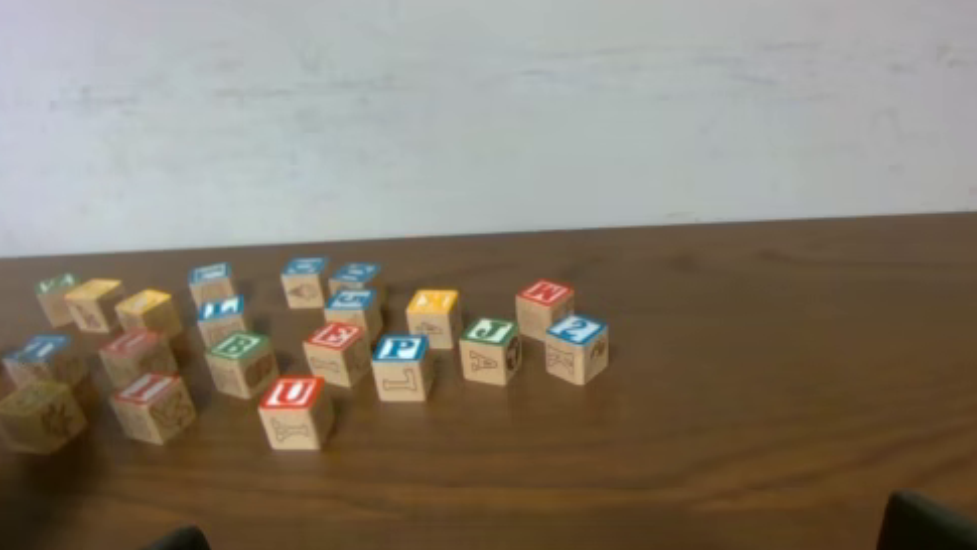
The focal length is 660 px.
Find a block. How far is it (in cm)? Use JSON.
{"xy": [295, 407], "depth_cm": 35.9}
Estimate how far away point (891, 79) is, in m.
0.546
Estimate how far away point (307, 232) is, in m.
0.632
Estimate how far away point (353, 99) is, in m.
0.565
